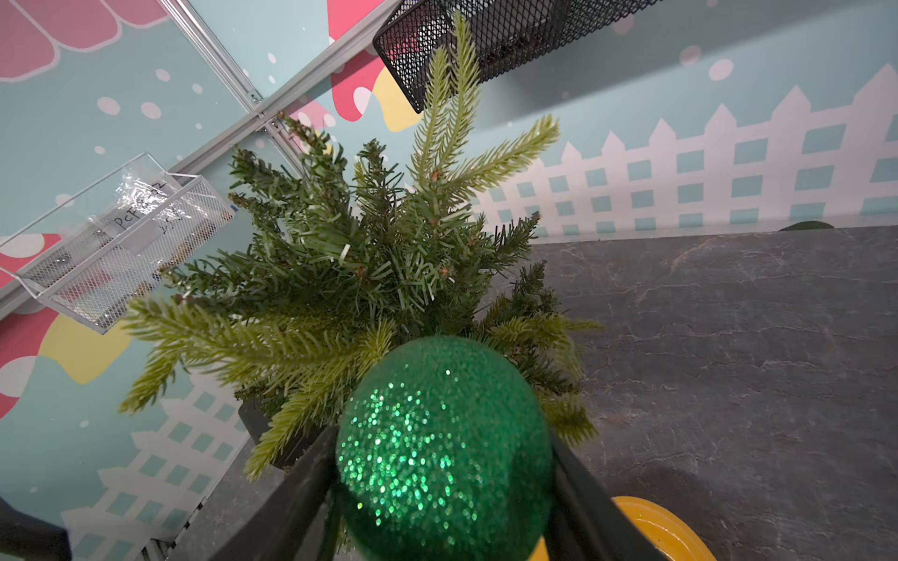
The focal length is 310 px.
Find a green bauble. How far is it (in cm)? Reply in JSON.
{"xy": [444, 445], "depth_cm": 7.1}
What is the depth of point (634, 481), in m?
0.316
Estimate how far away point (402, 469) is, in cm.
7.1
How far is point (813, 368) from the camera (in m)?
0.308
